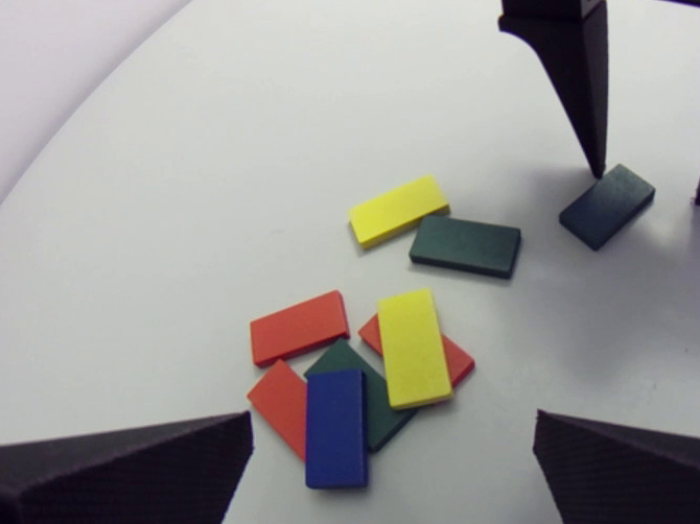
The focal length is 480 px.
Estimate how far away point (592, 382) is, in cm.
15.1
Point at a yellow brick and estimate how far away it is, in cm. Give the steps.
Location: (394, 212)
Endpoints: (354, 231), (441, 191)
Span in the image = sqrt((441 - 354)^2 + (231 - 191)^2) = 96 px
True span: about 4.2 cm
Distance = focal length * true span / span in the image = 480 * 4.2 / 96 = 21.0 cm
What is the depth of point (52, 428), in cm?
21.1
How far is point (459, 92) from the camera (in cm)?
24.3
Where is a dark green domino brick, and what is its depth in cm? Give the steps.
Location: (464, 245)
Endpoints: (416, 237), (517, 254)
Span in the image = sqrt((517 - 416)^2 + (254 - 237)^2) = 102 px
True span: about 4.1 cm
Distance = focal length * true span / span in the image = 480 * 4.1 / 102 = 19.3 cm
